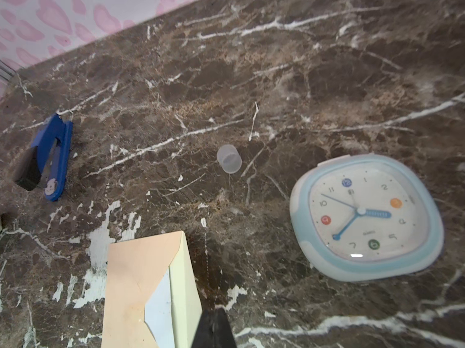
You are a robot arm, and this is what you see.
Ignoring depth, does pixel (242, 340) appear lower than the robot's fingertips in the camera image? yes
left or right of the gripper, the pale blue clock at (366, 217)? right
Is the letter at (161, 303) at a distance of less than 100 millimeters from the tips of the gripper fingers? no
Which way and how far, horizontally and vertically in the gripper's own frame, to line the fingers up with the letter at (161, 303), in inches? left by 2.1, down by 5.1
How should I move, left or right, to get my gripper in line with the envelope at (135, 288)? left
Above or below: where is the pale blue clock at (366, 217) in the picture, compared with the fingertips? above
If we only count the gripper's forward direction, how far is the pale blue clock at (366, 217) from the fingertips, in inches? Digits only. 3.0
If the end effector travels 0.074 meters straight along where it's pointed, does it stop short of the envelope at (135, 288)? yes
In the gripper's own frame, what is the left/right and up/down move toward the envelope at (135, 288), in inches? left by 3.5, down by 5.1
